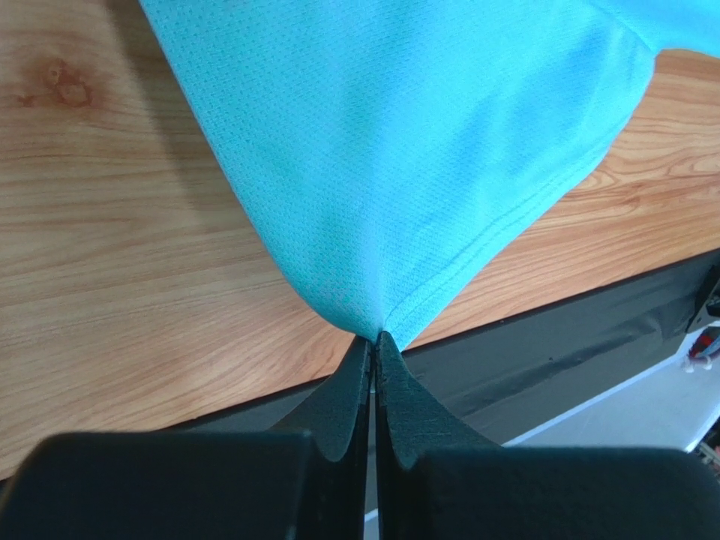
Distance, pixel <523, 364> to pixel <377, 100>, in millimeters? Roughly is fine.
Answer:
207 millimetres
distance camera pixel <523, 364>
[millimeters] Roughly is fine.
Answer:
290 millimetres
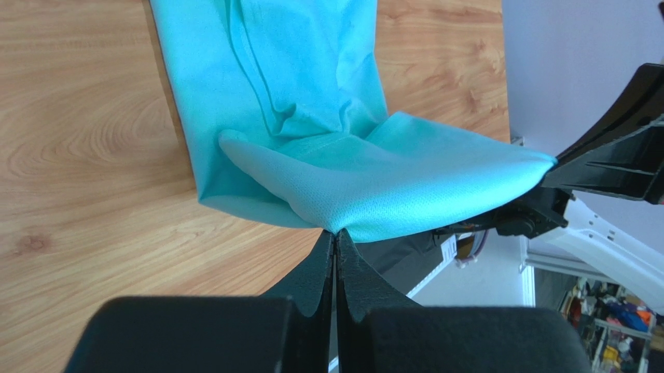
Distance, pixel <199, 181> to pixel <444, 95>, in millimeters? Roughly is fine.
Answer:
402 millimetres
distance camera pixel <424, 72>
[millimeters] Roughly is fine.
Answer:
479 millimetres
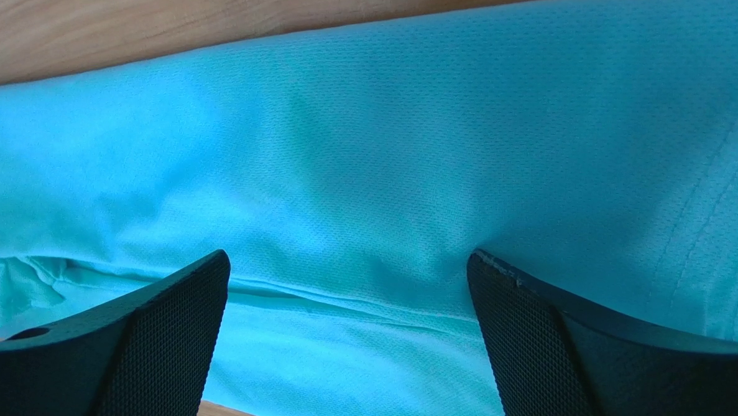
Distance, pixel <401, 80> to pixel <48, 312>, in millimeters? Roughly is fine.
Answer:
312 millimetres
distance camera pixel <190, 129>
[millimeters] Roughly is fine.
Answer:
167 millimetres
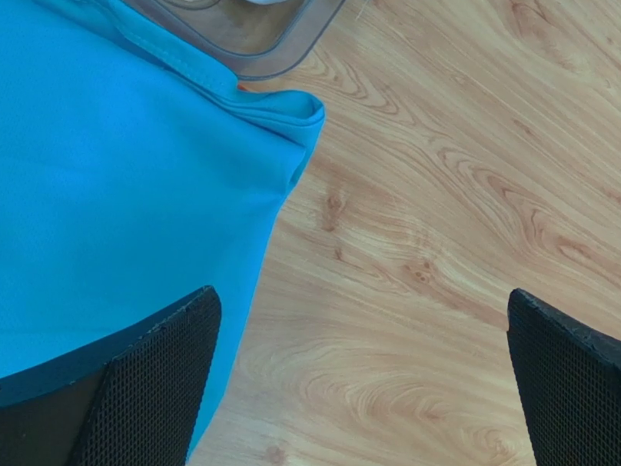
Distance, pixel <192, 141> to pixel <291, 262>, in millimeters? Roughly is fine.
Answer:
131 millimetres
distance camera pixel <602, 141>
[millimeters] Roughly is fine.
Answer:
493 millimetres
